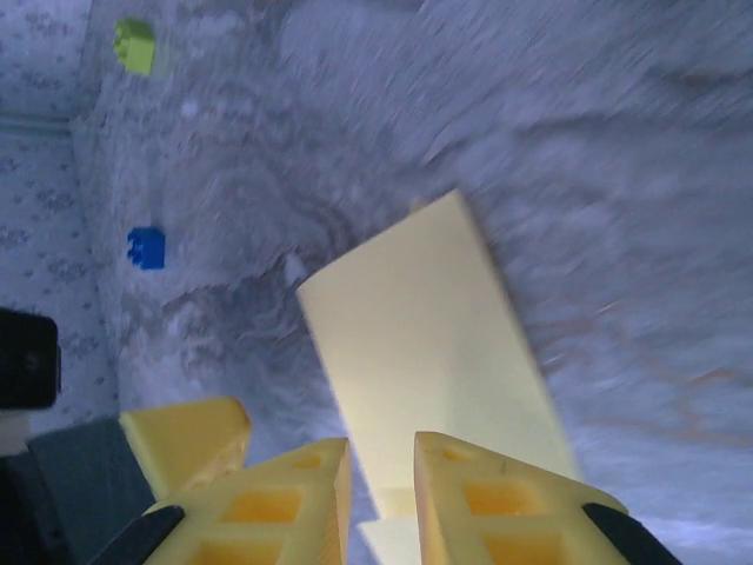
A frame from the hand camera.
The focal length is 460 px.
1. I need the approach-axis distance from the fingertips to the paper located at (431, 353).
8.6 centimetres.
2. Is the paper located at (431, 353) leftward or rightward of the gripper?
Right.
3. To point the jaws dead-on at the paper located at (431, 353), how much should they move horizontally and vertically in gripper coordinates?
Right 2.1 centimetres / down 3.3 centimetres.
